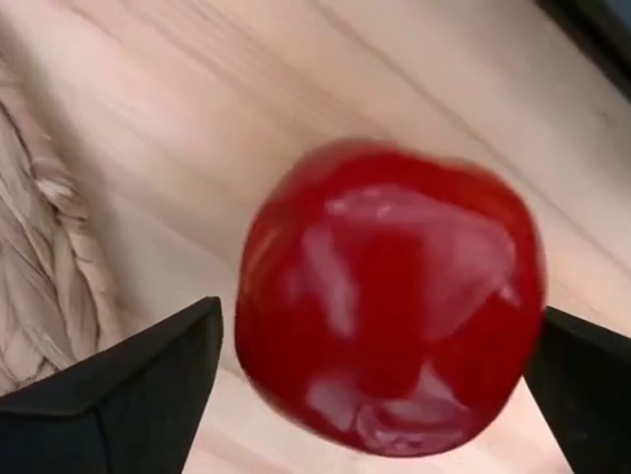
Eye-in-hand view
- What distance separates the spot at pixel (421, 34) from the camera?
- About 10.9 cm
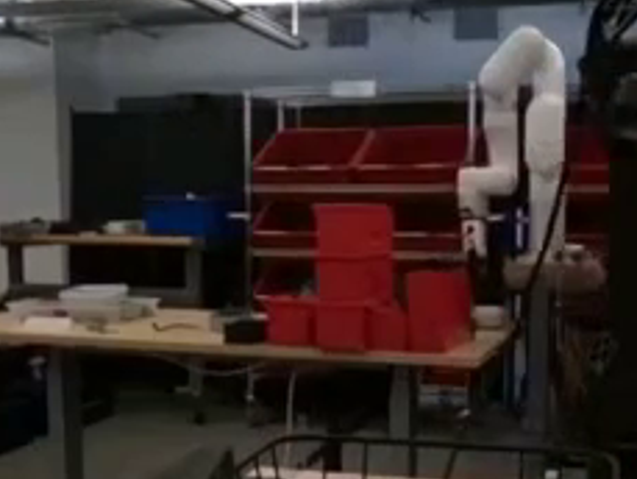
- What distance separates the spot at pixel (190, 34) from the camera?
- About 578.7 cm
